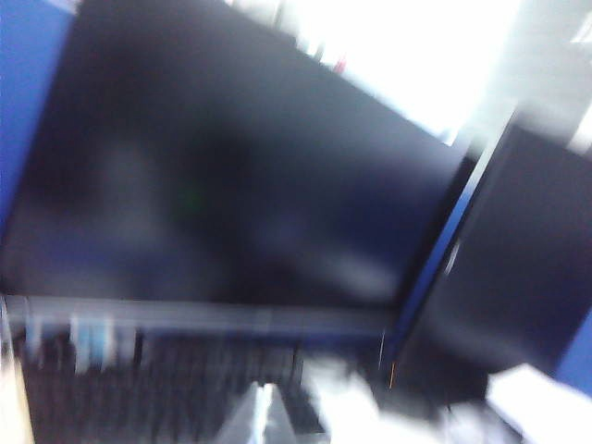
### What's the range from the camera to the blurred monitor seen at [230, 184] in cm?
46.0

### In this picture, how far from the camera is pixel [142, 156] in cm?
39.7

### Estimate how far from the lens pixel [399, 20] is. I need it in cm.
191.6

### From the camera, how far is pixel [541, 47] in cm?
202.7

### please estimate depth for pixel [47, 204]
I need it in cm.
36.6

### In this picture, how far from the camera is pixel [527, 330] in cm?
79.0

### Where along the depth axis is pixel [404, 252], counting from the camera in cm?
69.5

